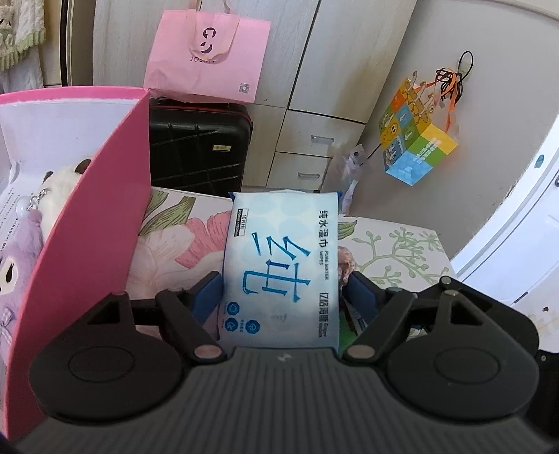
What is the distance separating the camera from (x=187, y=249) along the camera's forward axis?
20.9 cm

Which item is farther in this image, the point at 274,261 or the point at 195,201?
the point at 195,201

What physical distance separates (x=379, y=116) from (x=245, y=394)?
1047 mm

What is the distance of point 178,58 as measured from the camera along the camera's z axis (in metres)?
0.562

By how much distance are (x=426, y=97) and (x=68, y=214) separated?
0.734 metres

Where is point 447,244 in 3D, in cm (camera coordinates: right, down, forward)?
(43.0, 7.7, 57.7)

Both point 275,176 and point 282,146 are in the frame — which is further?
point 275,176

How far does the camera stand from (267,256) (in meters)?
0.133

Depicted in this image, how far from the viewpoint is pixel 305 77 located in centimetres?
79.8

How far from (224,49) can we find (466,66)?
669 mm

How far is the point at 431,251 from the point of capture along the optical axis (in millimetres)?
299

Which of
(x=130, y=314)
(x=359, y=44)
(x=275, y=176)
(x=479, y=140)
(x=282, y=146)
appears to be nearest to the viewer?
(x=130, y=314)

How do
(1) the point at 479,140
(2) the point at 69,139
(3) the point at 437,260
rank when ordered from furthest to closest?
(1) the point at 479,140 > (3) the point at 437,260 > (2) the point at 69,139

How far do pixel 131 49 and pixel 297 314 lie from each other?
0.869 m

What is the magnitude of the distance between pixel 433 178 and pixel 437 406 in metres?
0.732

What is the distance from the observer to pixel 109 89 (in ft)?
0.508

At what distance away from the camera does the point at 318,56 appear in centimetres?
74.6

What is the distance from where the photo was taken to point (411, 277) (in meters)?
0.256

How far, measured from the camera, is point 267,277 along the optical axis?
12.9 cm

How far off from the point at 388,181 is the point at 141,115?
2.752 feet

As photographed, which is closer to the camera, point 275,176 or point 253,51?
point 253,51

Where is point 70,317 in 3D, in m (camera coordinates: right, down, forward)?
(-0.094, 0.045, 0.080)

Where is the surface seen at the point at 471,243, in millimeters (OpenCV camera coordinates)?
(466, 70, 515)
